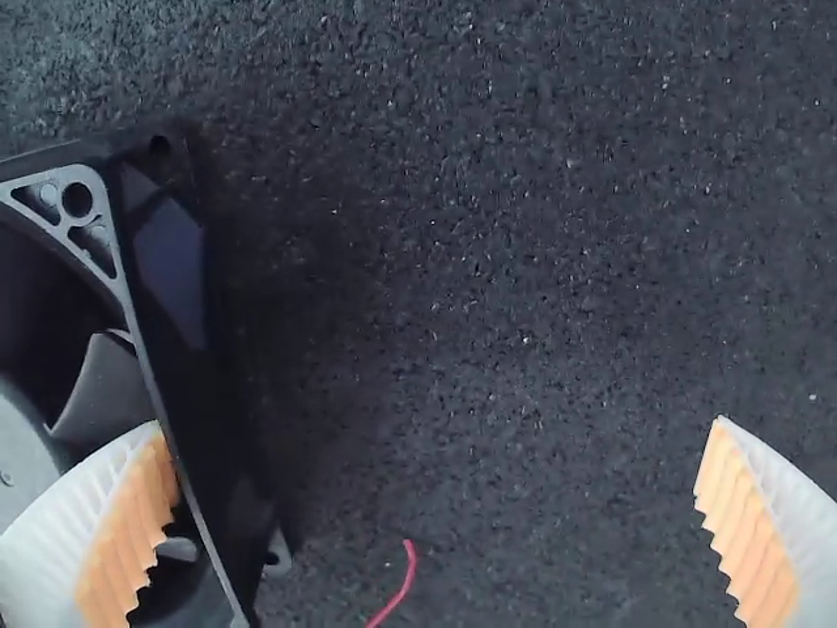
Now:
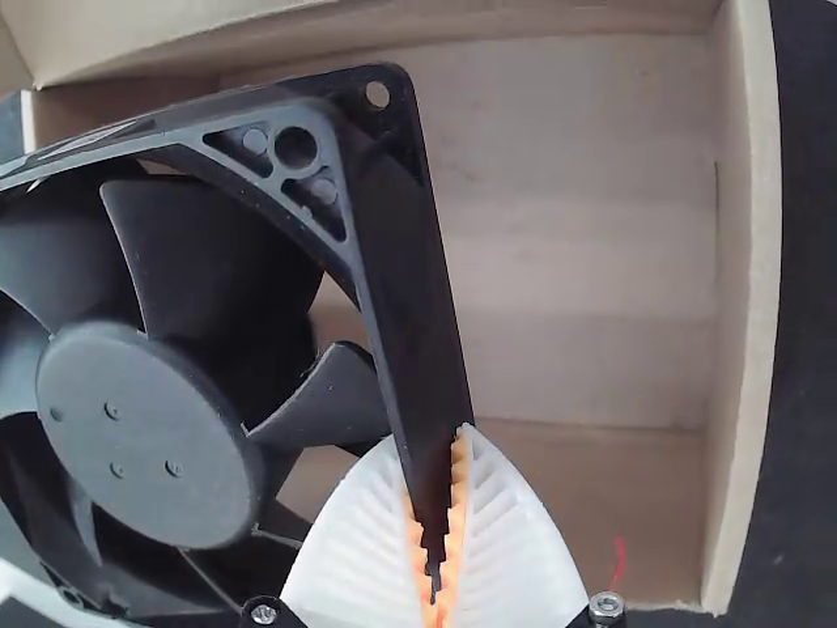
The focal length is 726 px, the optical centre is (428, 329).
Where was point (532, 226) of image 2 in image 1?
out of view
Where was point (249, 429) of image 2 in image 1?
moved
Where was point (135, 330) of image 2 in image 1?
out of view
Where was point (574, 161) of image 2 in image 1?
out of view
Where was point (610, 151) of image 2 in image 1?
out of view
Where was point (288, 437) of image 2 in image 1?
moved
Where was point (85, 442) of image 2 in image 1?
out of view
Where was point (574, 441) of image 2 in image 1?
out of view
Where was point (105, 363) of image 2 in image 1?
out of view
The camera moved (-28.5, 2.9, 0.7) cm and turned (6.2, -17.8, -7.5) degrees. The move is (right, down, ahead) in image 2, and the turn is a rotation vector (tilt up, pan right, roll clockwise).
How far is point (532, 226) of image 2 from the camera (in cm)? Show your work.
Same point in image 1: out of view, so can't triangulate
Depth: about 21.3 cm
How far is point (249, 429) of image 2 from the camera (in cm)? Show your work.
Same point in image 1: it moved, so can't triangulate
Depth: about 12.7 cm
